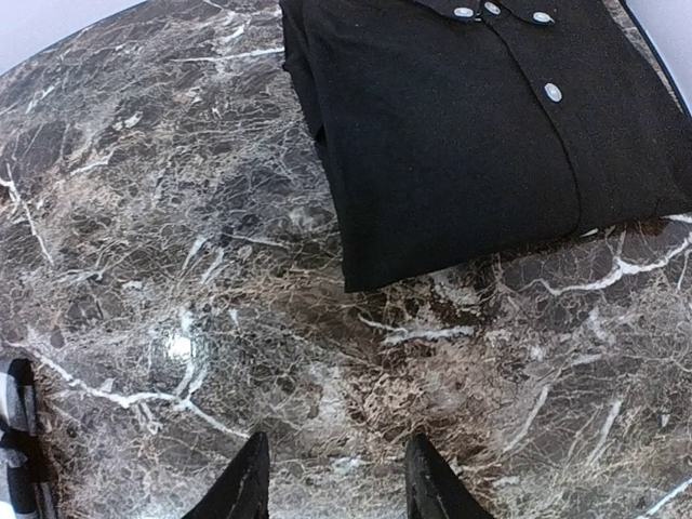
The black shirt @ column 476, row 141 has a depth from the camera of 0.164 m.
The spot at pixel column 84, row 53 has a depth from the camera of 0.280 m.
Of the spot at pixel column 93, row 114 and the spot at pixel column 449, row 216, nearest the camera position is the spot at pixel column 449, row 216.
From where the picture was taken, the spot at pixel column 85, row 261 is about 0.220 m away.
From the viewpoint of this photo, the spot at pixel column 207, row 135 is 0.230 m away.
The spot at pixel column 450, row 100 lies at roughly 0.169 m from the camera.
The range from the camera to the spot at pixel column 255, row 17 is 0.254 m.
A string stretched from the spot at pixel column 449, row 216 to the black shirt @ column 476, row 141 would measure 0.041 m.
